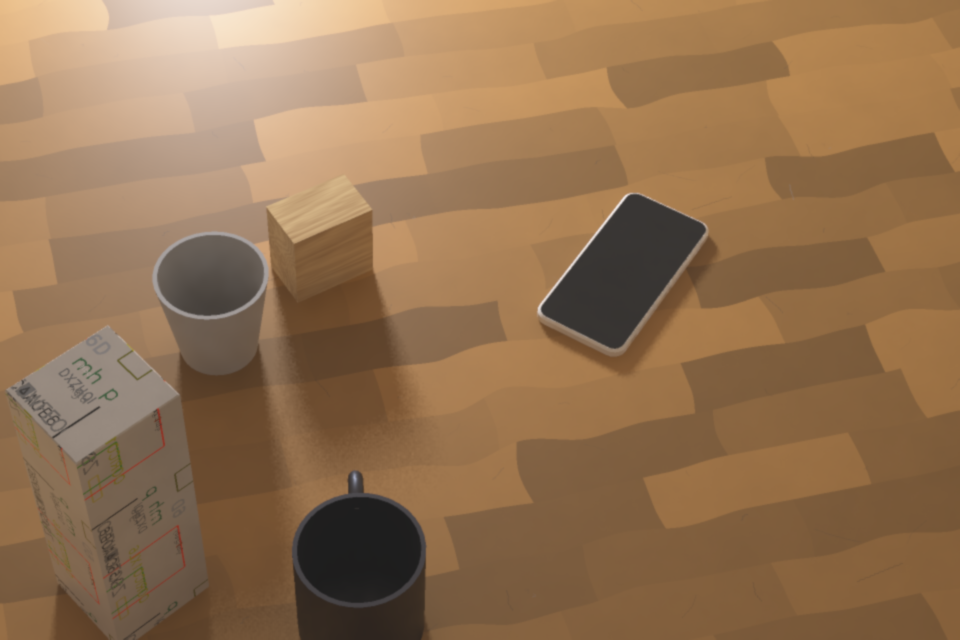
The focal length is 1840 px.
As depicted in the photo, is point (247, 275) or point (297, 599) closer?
point (297, 599)

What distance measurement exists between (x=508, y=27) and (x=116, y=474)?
0.652 m

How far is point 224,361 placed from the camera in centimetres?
129.3

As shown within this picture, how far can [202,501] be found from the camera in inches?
48.87

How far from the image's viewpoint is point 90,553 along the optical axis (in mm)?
1088

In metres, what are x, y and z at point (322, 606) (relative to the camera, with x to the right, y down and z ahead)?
(-0.095, 0.172, 1.104)

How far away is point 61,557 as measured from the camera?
1150 mm

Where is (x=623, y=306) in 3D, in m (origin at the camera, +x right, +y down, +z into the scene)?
(0.106, -0.010, 1.352)

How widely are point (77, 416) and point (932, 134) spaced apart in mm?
778

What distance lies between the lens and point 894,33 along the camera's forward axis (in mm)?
1563

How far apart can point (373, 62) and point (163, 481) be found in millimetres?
544

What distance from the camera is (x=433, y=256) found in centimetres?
138.7

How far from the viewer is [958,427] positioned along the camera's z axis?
1.303 meters

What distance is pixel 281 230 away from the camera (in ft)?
4.316

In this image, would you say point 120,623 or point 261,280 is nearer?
point 120,623

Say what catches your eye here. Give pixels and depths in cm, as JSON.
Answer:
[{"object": "block", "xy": [320, 237], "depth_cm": 131.4}, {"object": "mug", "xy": [359, 568], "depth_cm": 120.8}]

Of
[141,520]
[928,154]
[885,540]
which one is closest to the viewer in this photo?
[141,520]

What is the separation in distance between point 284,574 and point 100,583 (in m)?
0.141
